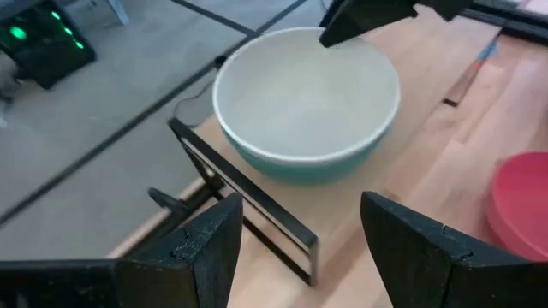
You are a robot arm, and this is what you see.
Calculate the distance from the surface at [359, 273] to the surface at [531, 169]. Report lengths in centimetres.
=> About 26.5cm.
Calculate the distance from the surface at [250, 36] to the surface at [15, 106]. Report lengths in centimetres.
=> About 186.1cm.
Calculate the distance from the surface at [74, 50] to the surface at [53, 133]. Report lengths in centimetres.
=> About 65.3cm.
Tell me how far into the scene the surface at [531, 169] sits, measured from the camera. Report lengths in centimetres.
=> About 36.1cm.
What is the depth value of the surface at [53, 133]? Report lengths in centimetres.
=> About 184.4cm.
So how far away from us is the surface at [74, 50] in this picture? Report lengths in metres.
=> About 2.031m.
